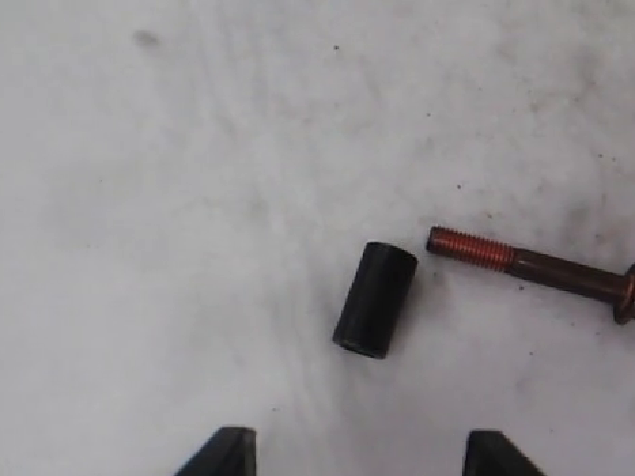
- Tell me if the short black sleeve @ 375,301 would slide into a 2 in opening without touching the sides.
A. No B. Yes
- B
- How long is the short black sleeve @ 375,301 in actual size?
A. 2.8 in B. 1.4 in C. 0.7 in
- B
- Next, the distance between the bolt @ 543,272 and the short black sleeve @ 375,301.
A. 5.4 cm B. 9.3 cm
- A
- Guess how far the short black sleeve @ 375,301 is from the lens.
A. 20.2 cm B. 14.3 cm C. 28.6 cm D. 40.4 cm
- A
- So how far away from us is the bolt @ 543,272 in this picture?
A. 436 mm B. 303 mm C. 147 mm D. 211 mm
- D
